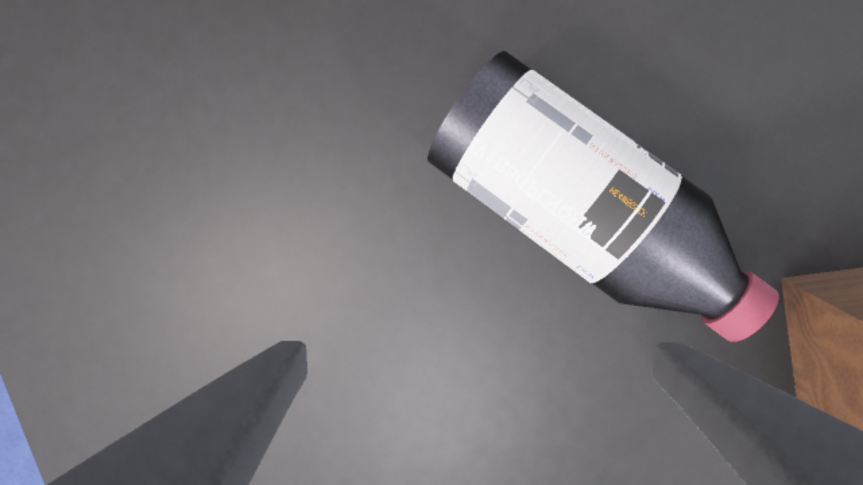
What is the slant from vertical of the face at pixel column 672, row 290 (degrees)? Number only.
53

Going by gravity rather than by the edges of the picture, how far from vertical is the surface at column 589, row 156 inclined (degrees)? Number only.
63

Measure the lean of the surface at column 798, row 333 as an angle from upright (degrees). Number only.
0

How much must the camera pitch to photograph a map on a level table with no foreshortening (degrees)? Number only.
16

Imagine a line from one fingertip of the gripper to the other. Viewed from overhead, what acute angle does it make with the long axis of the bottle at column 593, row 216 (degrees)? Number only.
35

